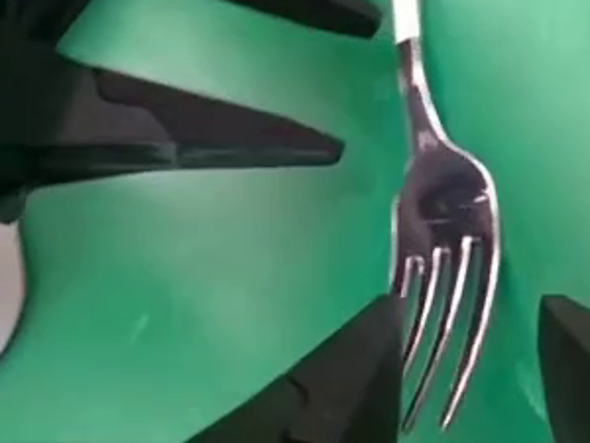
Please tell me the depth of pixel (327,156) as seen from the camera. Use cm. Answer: Roughly 14.4 centimetres from the viewpoint.
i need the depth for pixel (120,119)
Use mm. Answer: Around 131 millimetres.
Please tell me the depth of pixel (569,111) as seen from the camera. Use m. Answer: It's about 0.124 metres away.
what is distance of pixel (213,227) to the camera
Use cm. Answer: The depth is 19.3 centimetres.
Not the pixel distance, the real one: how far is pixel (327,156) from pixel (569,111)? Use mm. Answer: My estimate is 53 millimetres.
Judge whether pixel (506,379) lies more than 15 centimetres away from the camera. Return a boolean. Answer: false
